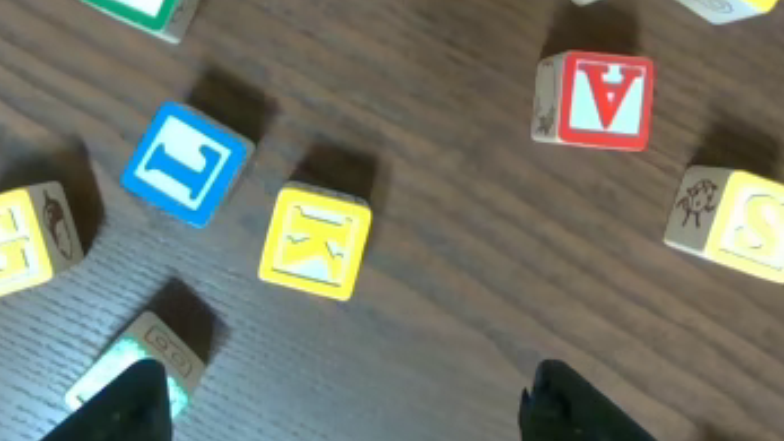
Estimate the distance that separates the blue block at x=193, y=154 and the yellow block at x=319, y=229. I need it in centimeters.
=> About 4.5 centimeters.
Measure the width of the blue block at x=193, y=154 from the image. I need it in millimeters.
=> About 31 millimeters.
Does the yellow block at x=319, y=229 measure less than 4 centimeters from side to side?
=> Yes.
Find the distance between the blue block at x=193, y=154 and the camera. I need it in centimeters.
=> About 22.7 centimeters.
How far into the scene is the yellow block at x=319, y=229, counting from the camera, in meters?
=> About 0.228 meters.
